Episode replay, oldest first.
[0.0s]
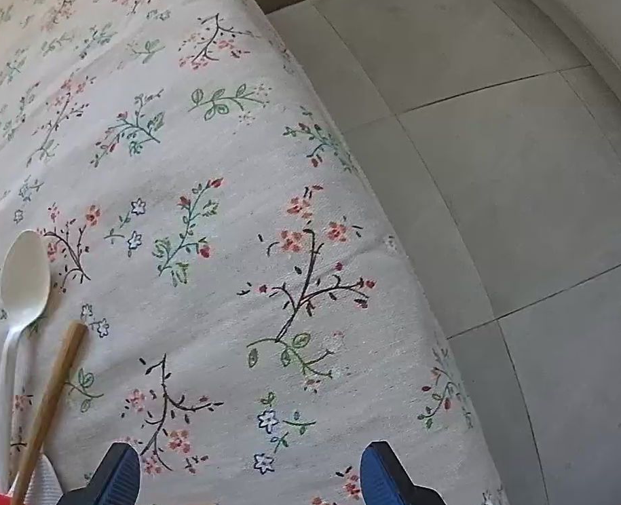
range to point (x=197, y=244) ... 18.9 cm
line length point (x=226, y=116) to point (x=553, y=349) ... 44.2 cm
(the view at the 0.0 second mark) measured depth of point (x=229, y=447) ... 16.1 cm
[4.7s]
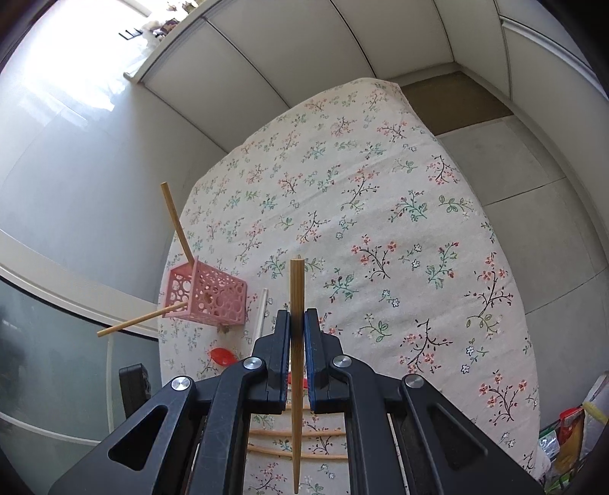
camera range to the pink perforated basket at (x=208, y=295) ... 28.3 cm
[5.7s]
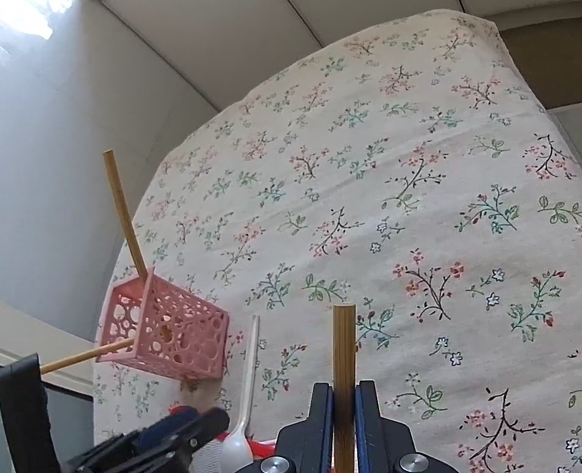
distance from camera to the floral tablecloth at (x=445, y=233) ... 25.9 cm
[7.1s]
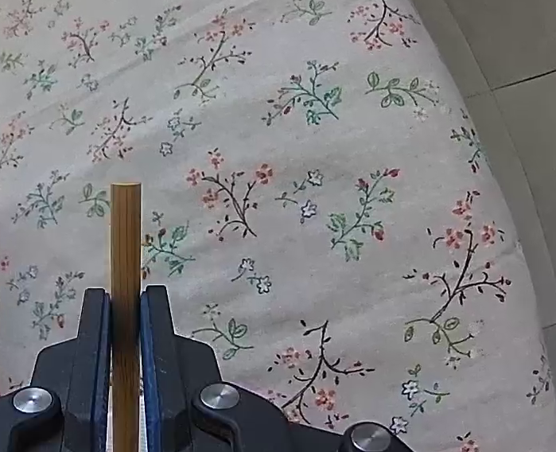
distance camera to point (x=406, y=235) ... 25.1 cm
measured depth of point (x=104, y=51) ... 36.6 cm
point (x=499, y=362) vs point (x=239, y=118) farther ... point (x=239, y=118)
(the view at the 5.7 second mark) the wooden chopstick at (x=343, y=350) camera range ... 11.2 cm
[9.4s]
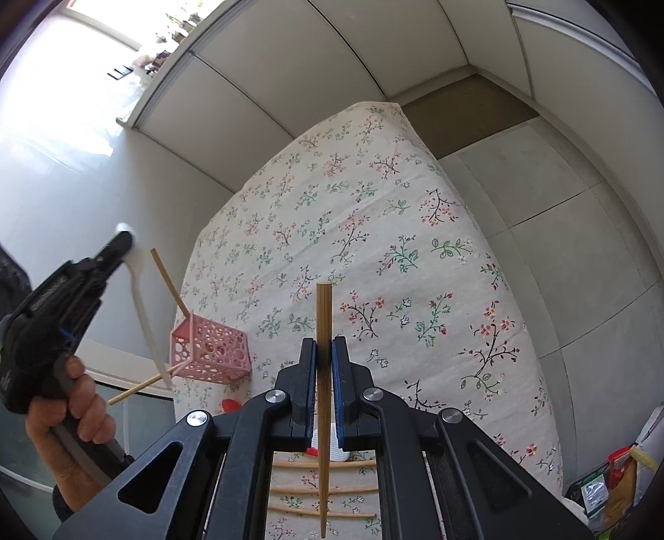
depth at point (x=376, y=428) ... 6.7 cm
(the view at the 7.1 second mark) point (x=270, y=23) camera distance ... 32.3 cm
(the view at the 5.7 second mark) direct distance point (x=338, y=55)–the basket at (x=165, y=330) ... 43.5 cm
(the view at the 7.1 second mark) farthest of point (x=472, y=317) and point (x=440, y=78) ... point (x=440, y=78)
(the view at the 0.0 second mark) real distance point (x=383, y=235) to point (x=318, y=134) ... 6.1 cm
